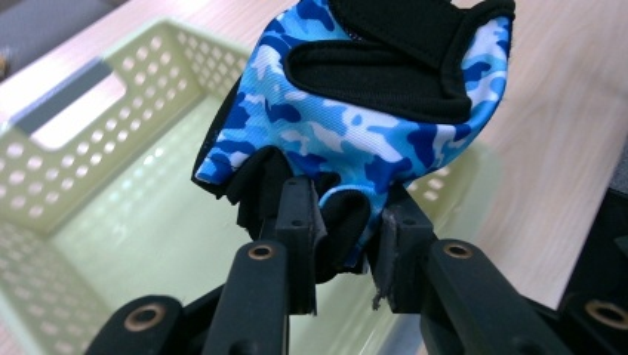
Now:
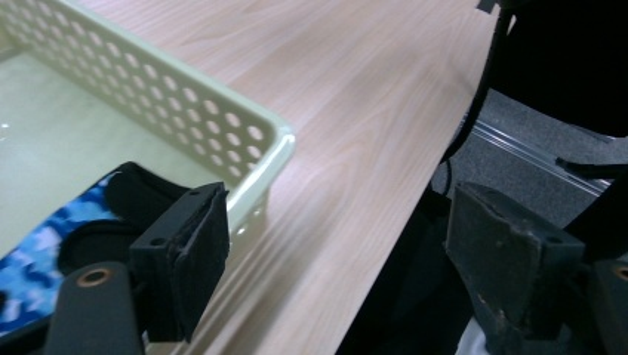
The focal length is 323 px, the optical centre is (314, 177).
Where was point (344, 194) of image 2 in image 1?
[515, 196]
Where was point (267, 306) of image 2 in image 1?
hidden
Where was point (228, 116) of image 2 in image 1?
hidden
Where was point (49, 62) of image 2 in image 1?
hidden
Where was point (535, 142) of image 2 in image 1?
out of view
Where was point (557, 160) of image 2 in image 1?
out of view
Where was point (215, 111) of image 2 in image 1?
hidden
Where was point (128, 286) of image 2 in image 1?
on the gripper
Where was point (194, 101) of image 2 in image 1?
hidden
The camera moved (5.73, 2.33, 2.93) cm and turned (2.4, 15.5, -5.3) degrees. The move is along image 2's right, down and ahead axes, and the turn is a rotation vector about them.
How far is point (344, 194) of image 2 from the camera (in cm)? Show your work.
Match in image 1: (515, 196)
Lens distortion: small
Without the rotation = (515, 196) rotated by (-2.4, -15.5, 5.3) degrees = (407, 219)
Parallax in x = 407 - 344 = 63 px
Pixels from centre = 407 - 314 = 93 px
Depth = (focal length * move right - pixels from centre * move ahead) / parallax = (323 * 5.73 - 93 * 2.93) / 63 = (1850.79 - 272.49) / 63 = 1578.3 / 63 = 25.1 cm
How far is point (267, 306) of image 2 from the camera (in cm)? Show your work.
Match in image 1: hidden, so can't triangulate
Depth: about 19.0 cm
